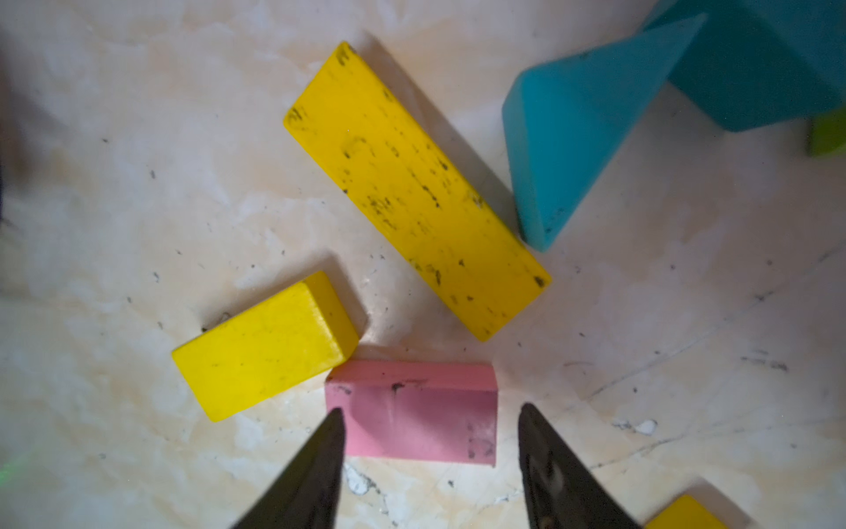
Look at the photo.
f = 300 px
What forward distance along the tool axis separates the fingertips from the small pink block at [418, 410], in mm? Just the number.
6
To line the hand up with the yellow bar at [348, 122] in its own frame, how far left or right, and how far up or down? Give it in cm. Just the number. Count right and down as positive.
(-2.3, -8.3)
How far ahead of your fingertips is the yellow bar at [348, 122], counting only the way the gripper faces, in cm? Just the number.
3.3
